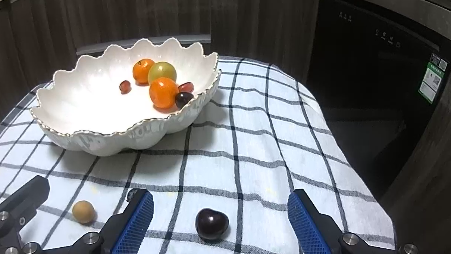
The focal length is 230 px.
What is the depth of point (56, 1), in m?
0.656
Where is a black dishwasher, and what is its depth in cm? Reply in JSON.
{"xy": [385, 58], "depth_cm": 40.9}
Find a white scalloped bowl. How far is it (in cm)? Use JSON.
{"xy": [83, 111], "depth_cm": 33.0}
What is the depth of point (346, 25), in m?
0.551
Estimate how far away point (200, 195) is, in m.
0.221
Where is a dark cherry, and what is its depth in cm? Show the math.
Position in the image: (212, 223)
Endpoints: (195, 220), (227, 230)
Size in pixels = √((227 - 195)² + (230 - 220)²) = 34 px
Real size ≈ 2.7 cm
Distance = focal length × real size / size in pixels = 230 × 2.7 / 34 = 18.3 cm
